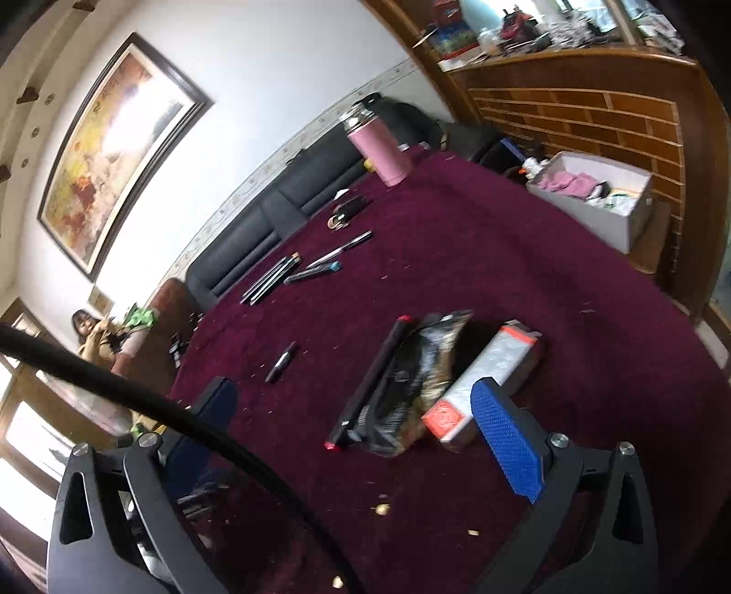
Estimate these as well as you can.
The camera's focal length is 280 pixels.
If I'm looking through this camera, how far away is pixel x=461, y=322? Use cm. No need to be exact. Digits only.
22
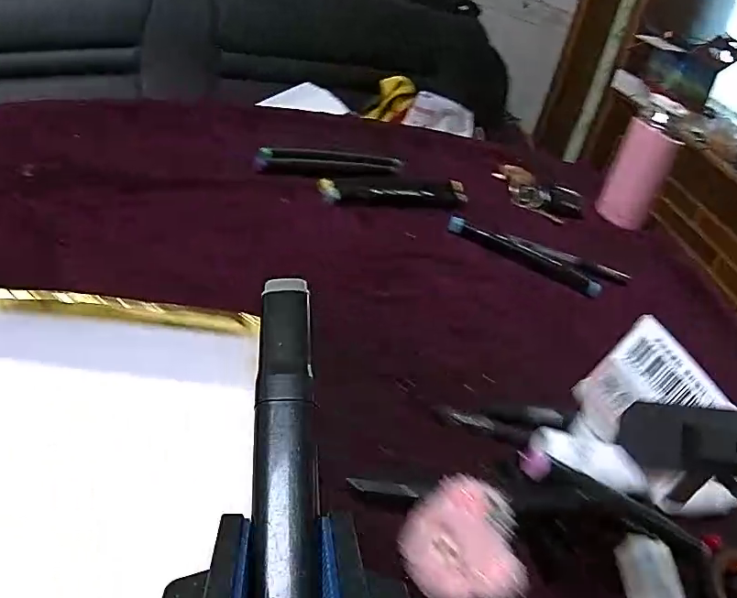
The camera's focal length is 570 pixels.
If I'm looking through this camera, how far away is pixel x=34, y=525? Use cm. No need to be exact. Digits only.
20
